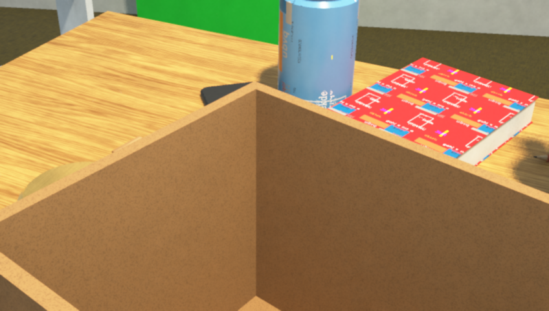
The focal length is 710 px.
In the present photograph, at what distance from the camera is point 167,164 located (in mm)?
390

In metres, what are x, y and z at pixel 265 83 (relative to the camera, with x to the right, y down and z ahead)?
(-0.010, -0.083, 0.820)

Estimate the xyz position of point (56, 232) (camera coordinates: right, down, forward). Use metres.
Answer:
(-0.105, 0.037, 0.344)

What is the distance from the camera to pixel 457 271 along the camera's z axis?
385mm

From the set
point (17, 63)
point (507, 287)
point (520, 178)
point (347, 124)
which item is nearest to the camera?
point (507, 287)

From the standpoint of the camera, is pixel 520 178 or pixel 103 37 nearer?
pixel 520 178

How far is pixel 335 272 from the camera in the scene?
45.0cm

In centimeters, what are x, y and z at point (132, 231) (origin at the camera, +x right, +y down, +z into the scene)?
(-7.7, 4.1, 38.7)

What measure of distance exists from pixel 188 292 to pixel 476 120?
1.200 ft

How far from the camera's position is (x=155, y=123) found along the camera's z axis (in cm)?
73.7

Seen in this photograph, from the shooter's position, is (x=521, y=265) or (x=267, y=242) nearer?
(x=521, y=265)

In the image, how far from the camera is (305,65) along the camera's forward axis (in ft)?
2.300

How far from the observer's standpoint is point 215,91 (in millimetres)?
783

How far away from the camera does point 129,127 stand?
72.8cm

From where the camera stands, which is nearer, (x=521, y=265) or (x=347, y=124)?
(x=521, y=265)

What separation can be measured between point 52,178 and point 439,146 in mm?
351

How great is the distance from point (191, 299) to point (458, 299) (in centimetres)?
16.7

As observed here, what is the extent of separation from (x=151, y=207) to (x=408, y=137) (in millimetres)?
332

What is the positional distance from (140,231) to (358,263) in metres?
0.133

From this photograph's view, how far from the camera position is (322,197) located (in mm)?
430

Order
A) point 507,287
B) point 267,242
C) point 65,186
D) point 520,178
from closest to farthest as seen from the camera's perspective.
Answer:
1. point 65,186
2. point 507,287
3. point 267,242
4. point 520,178

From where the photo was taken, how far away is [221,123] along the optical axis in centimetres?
41.4

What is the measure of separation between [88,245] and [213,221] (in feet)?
0.320
